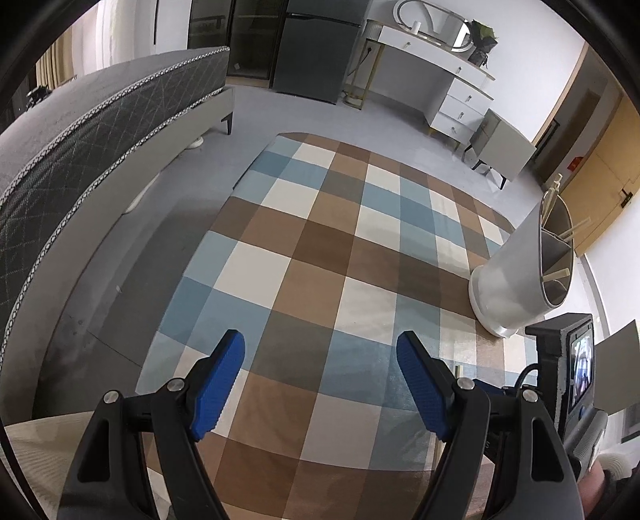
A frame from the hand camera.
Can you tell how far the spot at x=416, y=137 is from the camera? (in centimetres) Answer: The spot at x=416, y=137 sits about 144.9 cm away.
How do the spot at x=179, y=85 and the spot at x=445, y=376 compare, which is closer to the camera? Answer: The spot at x=445, y=376 is in front.
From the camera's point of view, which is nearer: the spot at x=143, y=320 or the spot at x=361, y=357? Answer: That's the spot at x=361, y=357.
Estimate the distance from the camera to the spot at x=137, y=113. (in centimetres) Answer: It's roughly 40.1 cm from the lens.
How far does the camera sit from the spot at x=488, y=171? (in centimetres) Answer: Its depth is about 153.2 cm.
